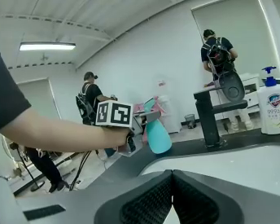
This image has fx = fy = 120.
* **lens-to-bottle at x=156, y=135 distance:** 0.4 metres
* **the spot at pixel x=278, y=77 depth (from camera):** 1.5 metres
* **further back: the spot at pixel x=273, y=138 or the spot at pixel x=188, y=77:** The spot at pixel x=188, y=77
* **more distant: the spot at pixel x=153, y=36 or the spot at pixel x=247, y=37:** The spot at pixel x=153, y=36
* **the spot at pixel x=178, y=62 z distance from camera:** 2.5 metres
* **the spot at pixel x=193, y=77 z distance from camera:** 2.4 metres
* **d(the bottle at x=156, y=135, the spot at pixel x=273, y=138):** 0.4 metres
